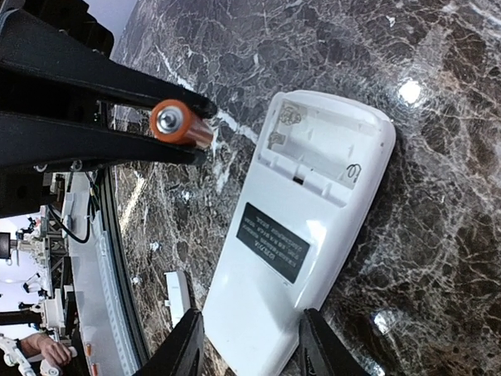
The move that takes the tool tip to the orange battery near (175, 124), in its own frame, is 0.018 m to the left, 0.071 m up and 0.001 m forward.
